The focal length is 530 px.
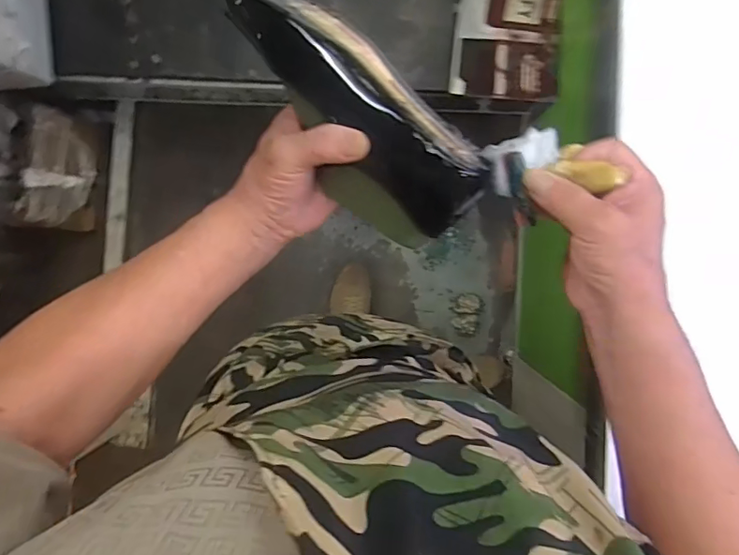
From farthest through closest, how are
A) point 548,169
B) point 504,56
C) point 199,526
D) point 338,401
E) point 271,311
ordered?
point 271,311 → point 504,56 → point 548,169 → point 338,401 → point 199,526

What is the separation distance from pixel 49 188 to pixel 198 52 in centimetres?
47.3

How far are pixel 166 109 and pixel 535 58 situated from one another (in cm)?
100.2

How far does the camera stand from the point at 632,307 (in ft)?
1.086

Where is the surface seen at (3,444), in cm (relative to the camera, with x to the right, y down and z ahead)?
(-20.5, 9.3, 30.6)

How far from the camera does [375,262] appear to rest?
1469 millimetres

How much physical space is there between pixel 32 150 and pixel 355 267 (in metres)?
0.803

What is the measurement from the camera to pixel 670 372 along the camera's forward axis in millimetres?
329

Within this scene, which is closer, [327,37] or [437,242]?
[327,37]

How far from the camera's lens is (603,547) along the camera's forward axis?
0.912 ft

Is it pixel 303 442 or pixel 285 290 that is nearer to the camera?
pixel 303 442

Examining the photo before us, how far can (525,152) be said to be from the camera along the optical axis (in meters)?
0.364

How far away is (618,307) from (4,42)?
1.139m

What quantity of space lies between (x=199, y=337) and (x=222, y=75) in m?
0.623

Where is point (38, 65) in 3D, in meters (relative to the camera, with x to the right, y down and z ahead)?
(-0.662, -0.426, 1.067)

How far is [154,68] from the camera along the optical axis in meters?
1.138

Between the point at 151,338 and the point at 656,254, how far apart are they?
1.130 feet

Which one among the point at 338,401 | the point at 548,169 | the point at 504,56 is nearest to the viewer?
the point at 338,401

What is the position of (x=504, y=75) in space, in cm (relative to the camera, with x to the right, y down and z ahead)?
(29.1, -43.5, 112.0)

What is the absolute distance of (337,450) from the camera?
27.8 centimetres

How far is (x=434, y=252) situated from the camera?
4.817ft

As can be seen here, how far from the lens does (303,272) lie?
56.37 inches

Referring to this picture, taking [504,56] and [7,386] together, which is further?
[504,56]
